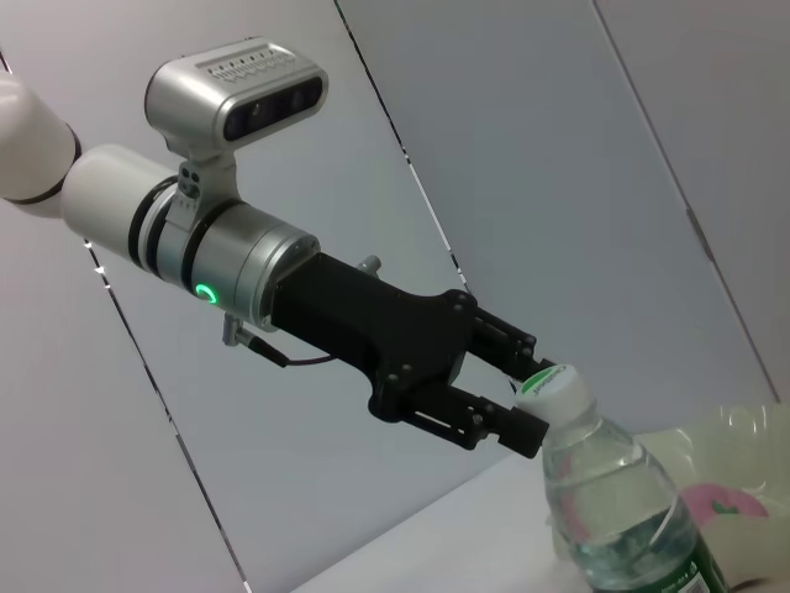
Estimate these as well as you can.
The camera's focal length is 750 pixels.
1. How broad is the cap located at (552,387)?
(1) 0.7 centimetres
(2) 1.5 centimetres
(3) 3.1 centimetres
(3)
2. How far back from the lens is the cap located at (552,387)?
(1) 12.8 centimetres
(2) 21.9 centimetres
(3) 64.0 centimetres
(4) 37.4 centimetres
(4)
